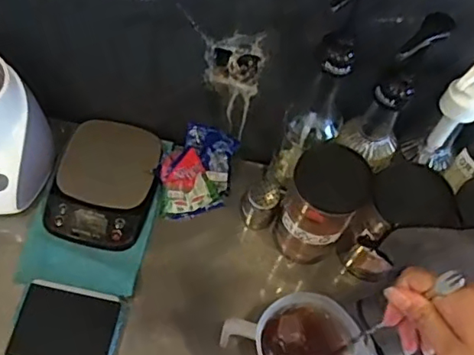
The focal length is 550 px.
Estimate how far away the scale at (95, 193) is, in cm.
84.3
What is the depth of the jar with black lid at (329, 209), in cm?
73.3
